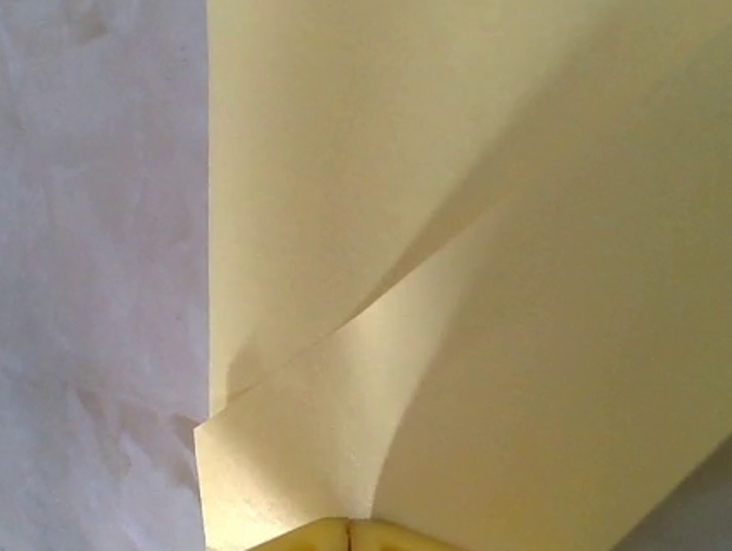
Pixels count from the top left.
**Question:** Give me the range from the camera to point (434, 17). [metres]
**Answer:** ~0.067 m.

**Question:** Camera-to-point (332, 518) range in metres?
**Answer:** ~0.087 m.

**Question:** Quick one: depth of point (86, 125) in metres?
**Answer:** ~0.113 m.

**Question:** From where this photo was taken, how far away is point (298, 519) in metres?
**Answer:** ~0.098 m.

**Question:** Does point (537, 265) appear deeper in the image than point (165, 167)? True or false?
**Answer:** False.

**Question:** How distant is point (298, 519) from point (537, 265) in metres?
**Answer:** ~0.057 m.

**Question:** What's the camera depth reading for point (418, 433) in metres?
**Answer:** ~0.080 m.

